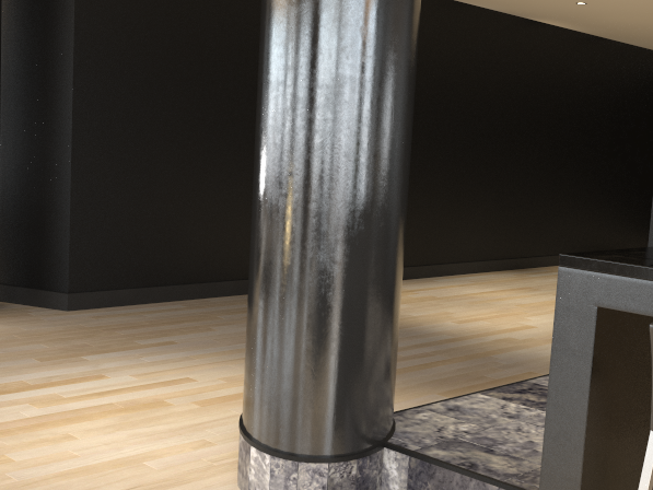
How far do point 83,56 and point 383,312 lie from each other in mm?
4132

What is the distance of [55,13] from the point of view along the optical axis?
6.79 meters

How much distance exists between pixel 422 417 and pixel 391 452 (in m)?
0.42

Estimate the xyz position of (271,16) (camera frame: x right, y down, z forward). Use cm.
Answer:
(-18, -78, 338)

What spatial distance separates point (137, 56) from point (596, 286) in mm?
5315

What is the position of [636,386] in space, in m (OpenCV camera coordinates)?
(0.86, 0.39, 2.60)

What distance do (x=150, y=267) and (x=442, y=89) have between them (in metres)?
3.62

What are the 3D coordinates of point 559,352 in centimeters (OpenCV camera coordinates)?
(61, 28, 248)

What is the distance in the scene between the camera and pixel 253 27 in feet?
25.5

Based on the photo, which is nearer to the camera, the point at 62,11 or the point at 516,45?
the point at 62,11

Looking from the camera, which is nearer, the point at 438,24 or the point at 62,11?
the point at 62,11

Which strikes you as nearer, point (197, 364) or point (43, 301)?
point (197, 364)

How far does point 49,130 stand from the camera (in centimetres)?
689

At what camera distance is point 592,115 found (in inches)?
449

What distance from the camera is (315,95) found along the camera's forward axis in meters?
3.24

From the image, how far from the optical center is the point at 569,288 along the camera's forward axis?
246cm

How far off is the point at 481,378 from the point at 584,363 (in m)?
3.14

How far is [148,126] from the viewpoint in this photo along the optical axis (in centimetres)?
722

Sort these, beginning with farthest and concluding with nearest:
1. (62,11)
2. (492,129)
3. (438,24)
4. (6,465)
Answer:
(492,129)
(438,24)
(62,11)
(6,465)

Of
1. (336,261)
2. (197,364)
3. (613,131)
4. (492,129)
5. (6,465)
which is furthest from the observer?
(613,131)

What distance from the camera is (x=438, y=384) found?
5352 mm

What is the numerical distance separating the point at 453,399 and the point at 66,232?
144 inches

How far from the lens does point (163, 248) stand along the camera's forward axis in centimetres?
744
